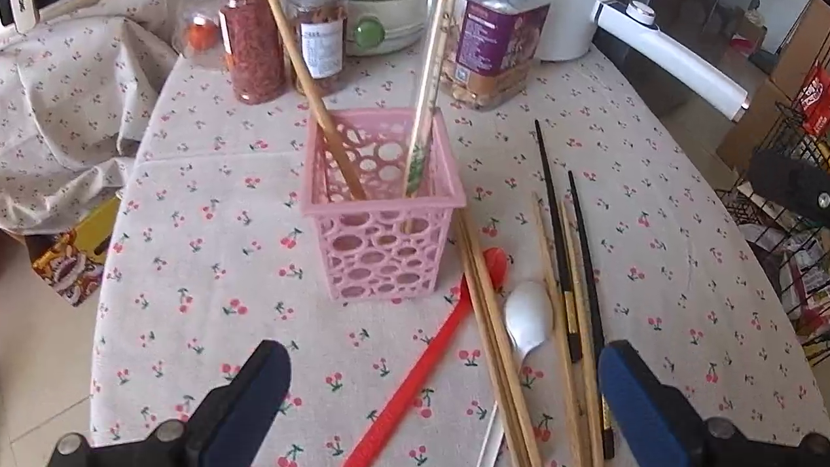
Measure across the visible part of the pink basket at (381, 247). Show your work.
Real span ≈ 11.5 cm
Opposite edges: (379, 108), (387, 297)
Span in pixels = √((387 − 379)² + (297 − 108)²) = 189 px
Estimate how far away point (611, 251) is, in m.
0.308
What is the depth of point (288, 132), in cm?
33.2
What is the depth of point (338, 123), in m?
0.217
